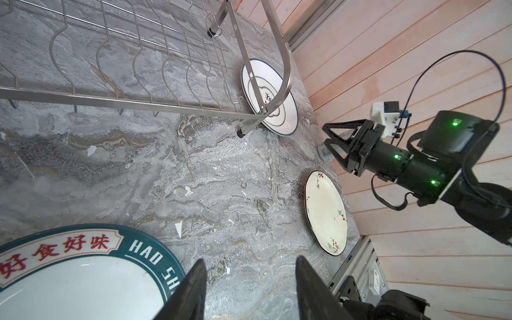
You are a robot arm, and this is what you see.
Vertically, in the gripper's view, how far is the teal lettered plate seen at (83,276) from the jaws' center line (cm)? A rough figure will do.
down: 8

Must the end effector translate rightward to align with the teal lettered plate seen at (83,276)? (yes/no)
No.

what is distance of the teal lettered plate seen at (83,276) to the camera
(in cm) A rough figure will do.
17

